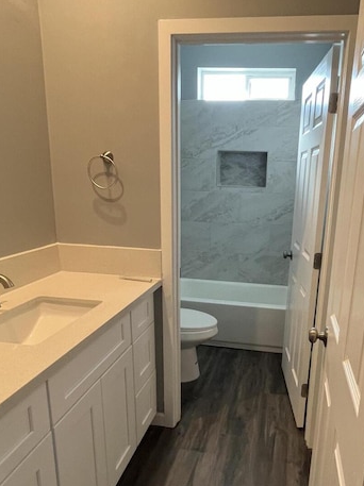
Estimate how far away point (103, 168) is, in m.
1.925
